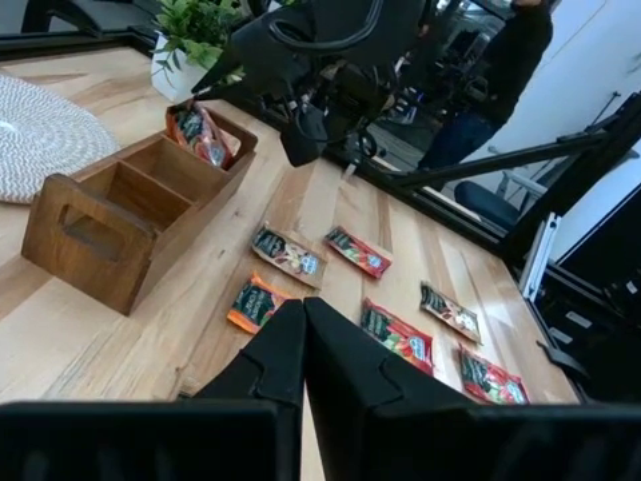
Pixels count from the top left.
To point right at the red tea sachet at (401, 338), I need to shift 0.11 meters to the right and 0.16 meters down.
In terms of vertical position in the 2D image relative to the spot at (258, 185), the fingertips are further down.
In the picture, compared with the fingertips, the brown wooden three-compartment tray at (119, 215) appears higher.
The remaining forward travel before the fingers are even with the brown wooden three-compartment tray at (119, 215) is 0.14 meters.
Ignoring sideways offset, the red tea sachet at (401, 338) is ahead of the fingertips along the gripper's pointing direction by 0.24 meters.
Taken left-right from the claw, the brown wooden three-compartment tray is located 0.09 meters to the left.
